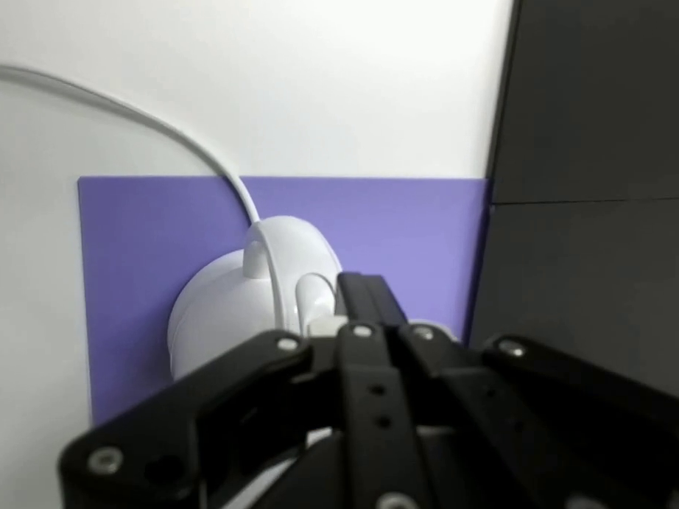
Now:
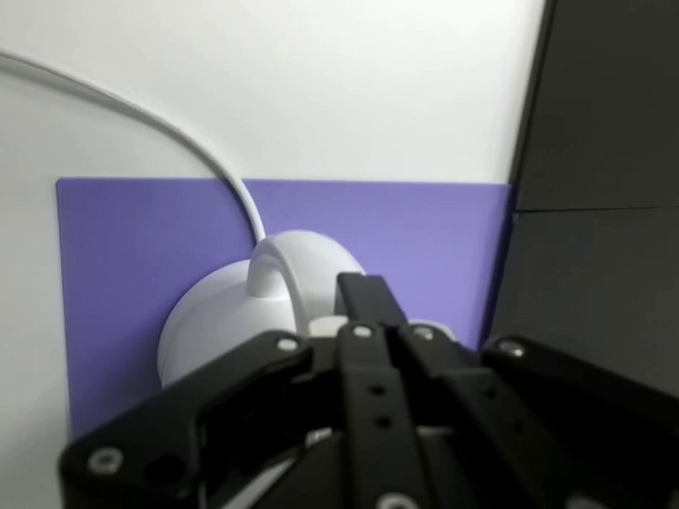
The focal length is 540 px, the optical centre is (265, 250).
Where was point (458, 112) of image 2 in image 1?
[435, 114]
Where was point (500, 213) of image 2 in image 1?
[478, 206]
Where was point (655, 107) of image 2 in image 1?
[619, 106]
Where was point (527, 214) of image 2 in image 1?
[503, 206]
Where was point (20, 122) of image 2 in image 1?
[46, 129]
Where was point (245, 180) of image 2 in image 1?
[243, 177]
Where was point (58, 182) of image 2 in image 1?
[79, 181]
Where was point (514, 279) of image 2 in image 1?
[494, 267]
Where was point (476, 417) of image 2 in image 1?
on the gripper
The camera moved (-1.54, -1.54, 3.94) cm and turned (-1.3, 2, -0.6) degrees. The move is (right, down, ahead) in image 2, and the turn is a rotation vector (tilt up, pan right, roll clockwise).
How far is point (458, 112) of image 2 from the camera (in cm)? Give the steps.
Same point in image 1: (435, 114)
Lens distortion: small
Corrected for the turn = (435, 114) rotated by (1.3, -2, 0.6) degrees = (417, 104)
Shift in x = 417 - 458 = -41 px
Pixels from centre = 417 - 265 = 152 px
Depth = (focal length · move right - pixels from centre · move ahead) / shift = (540 · (-1.54) - 152 · 3.94) / (-41) = (-831.6 - 598.88) / (-41) = -1430.48 / (-41) = 34.9 cm
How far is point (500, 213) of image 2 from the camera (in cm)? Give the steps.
Same point in image 1: (478, 206)
Lens distortion: small
Corrected for the turn = (478, 206) rotated by (1.3, -2, 0.6) degrees = (457, 196)
Shift in x = 457 - 500 = -43 px
Pixels from centre = 457 - 265 = 192 px
Depth = (focal length · move right - pixels from centre · move ahead) / shift = (540 · (-1.54) - 192 · 3.94) / (-43) = (-831.6 - 756.48) / (-43) = -1588.08 / (-43) = 36.9 cm
